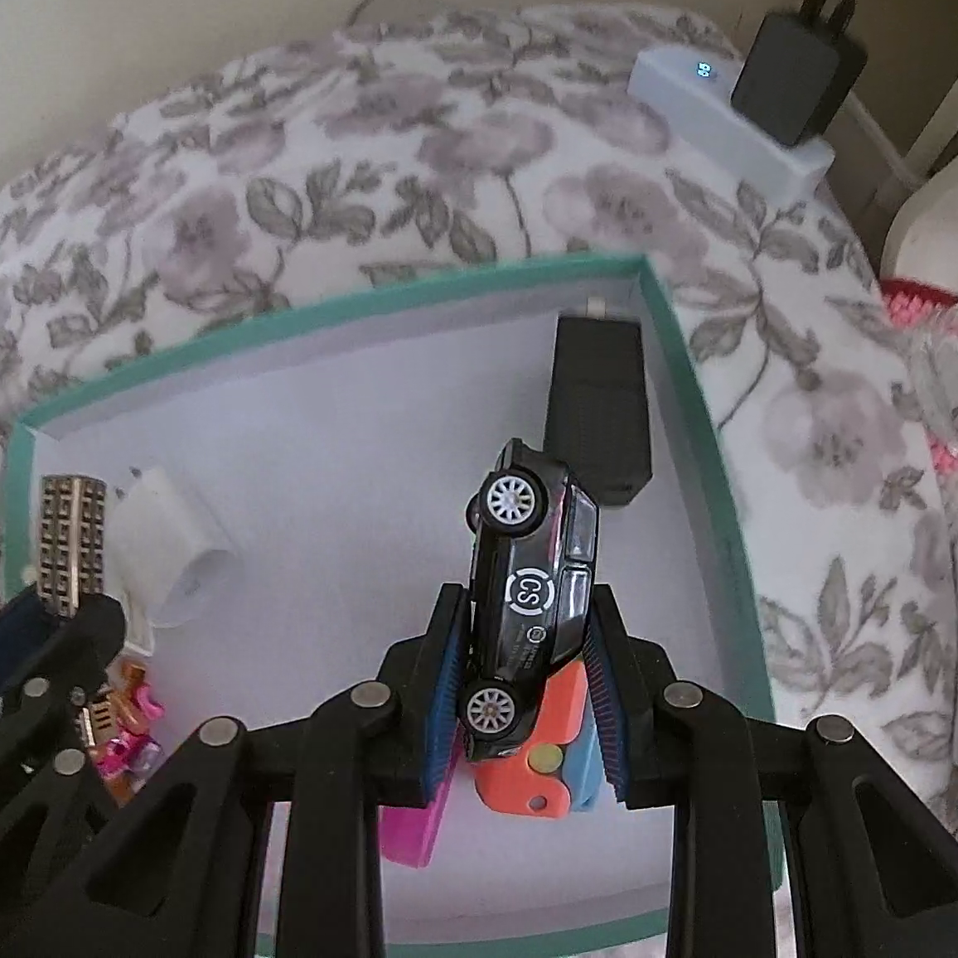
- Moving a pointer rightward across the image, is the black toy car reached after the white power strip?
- no
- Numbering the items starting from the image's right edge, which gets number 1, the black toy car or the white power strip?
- the white power strip
